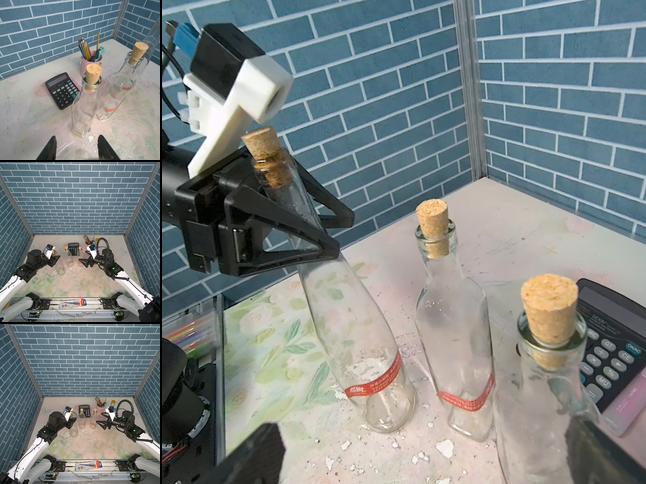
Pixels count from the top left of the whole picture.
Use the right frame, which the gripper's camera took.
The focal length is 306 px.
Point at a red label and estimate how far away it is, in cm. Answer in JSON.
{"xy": [376, 383], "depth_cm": 32.0}
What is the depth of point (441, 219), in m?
0.221
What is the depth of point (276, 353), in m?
0.531
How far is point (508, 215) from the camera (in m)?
0.703
